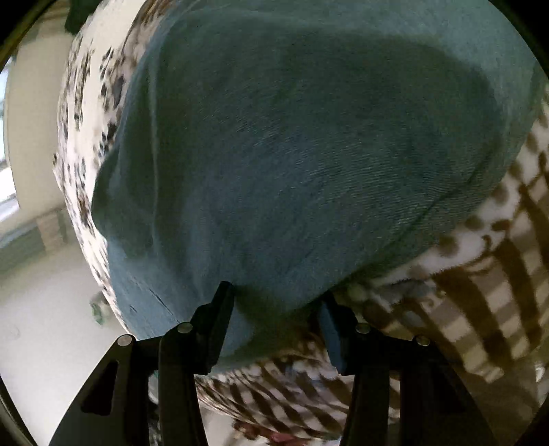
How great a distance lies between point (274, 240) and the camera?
9.3cm

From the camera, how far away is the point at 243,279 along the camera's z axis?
10.8 centimetres

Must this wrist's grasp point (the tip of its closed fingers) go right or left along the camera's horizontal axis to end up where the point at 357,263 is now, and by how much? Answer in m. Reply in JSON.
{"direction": "right", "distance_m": 0.031}

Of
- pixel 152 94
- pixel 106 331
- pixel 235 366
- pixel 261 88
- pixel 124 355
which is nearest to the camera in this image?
pixel 124 355

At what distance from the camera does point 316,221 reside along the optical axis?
0.268ft

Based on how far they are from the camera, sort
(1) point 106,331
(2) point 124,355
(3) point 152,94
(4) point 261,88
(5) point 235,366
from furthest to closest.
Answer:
(1) point 106,331 > (5) point 235,366 > (3) point 152,94 > (4) point 261,88 > (2) point 124,355

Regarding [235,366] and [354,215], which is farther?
[235,366]

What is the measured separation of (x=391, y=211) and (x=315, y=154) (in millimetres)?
35

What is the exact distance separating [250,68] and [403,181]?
7.8 cm

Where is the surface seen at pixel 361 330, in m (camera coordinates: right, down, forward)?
(0.032, 0.036, 0.068)

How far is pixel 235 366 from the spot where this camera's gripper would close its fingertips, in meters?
0.078

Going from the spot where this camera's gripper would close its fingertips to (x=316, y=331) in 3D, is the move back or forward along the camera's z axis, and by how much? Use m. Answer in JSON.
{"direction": "back", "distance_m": 0.028}

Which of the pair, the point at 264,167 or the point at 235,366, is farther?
the point at 235,366

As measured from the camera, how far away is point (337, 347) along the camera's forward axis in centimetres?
6.8

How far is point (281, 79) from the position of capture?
0.069 meters

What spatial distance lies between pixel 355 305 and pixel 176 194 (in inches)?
4.58

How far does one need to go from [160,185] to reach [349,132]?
116mm

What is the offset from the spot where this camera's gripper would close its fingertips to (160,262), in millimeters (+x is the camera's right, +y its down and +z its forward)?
(-91, -13, 19)

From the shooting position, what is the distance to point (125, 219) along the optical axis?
15.7 cm

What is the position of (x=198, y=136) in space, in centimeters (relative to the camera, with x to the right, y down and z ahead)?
(-4.0, -5.1, 9.8)

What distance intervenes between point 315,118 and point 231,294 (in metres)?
0.096

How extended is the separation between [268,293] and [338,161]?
6.9 cm

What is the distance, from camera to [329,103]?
6.5 cm

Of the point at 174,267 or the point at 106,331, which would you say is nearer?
the point at 174,267

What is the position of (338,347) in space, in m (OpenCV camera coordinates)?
(0.023, 0.041, 0.066)

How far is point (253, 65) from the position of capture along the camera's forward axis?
0.233 feet

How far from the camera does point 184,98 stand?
0.308ft
